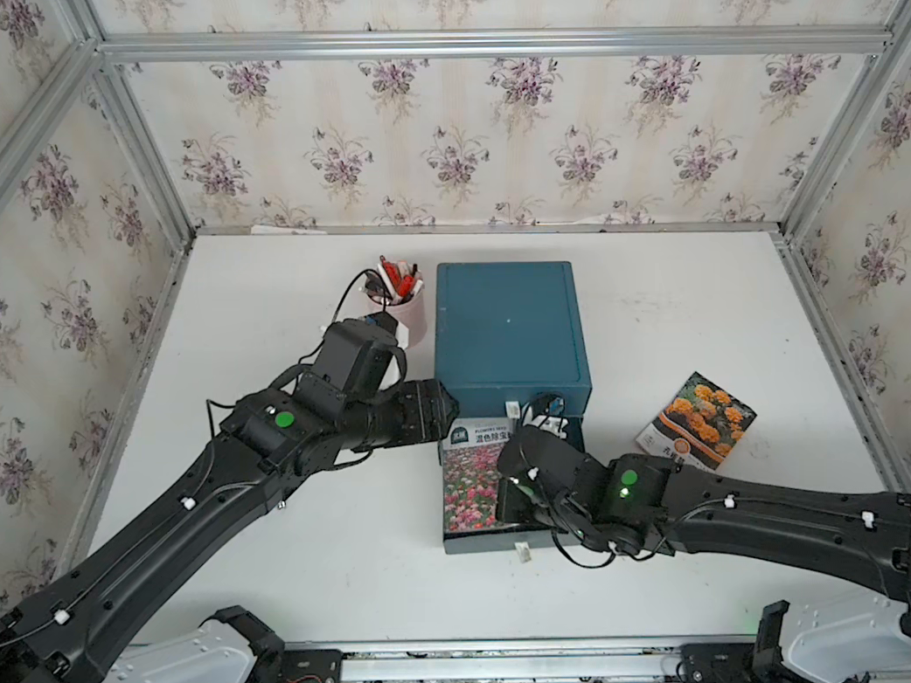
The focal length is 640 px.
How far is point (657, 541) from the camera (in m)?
0.552
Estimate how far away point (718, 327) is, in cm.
108.5
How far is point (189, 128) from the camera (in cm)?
107.9
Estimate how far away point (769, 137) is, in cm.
112.7
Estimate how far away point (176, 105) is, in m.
1.056
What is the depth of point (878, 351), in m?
1.045
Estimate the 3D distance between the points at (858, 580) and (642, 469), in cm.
18.0
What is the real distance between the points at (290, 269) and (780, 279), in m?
0.915
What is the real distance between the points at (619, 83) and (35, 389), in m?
0.971
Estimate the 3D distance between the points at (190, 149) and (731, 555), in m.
1.028
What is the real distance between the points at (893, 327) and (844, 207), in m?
0.244
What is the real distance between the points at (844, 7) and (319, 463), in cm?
97.9
